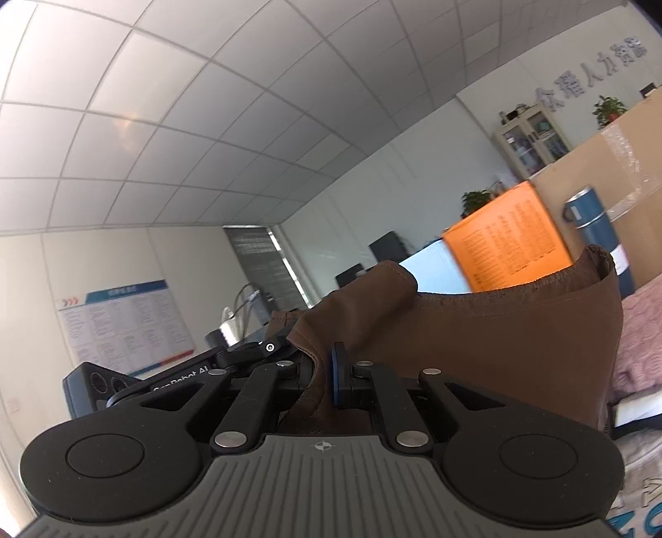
Of the spot at pixel column 274, row 246 and the spot at pixel column 234, row 285, the one in front from the camera's view is the spot at pixel column 234, row 285.
The camera depth at the spot at pixel column 143, row 90 is 1.4 meters.
A string stretched from the spot at pixel column 143, row 90 to the spot at pixel column 389, row 52 would measure 2.0 meters.
The depth of the spot at pixel column 509, row 42 is 2.4 meters.
Straight-line distance, the spot at pixel column 422, row 126 to the spot at pixel column 234, row 285: 3.1 meters.
Measured from the camera, the spot at pixel column 364, row 188 sits behind the spot at pixel column 389, row 52 by 2.0 meters.
Between the spot at pixel column 274, row 246 and the spot at pixel column 364, row 188, the distance is 1.6 meters.
